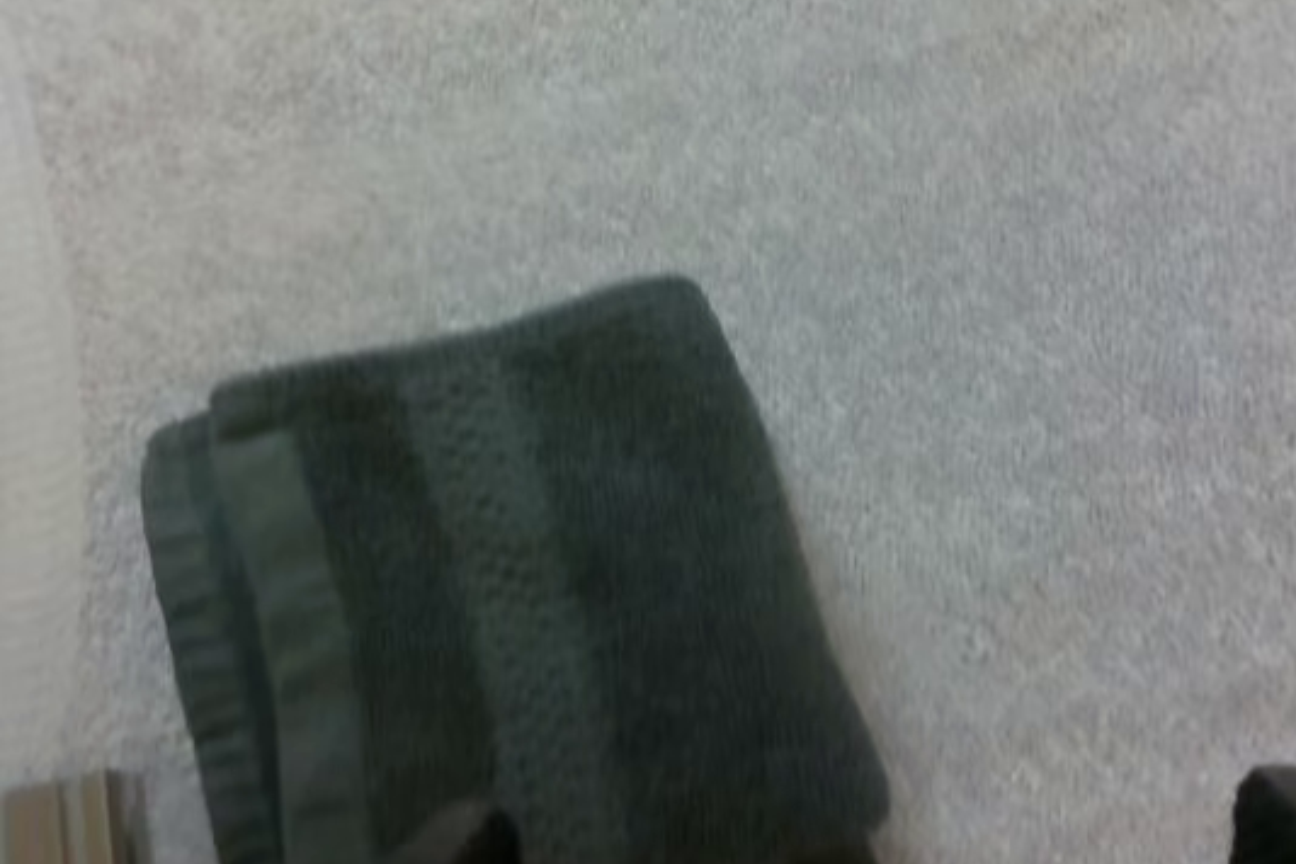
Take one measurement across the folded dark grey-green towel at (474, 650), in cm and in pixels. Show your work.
Physical size: about 14.6 cm
Edges: (185, 712), (811, 578)
Apparent size = sqrt((811 - 185)^2 + (712 - 578)^2) = 640 px
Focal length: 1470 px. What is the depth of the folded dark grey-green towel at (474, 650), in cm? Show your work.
Distance from the camera = focal length * physical size / apparent size = 1470 * 14.6 / 640 = 33.5 cm
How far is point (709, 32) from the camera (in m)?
0.405
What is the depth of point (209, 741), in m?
0.336
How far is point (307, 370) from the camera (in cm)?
33.8
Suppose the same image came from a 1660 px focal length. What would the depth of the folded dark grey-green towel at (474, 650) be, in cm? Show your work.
Distance from the camera = focal length * physical size / apparent size = 1660 * 14.6 / 640 = 37.9 cm
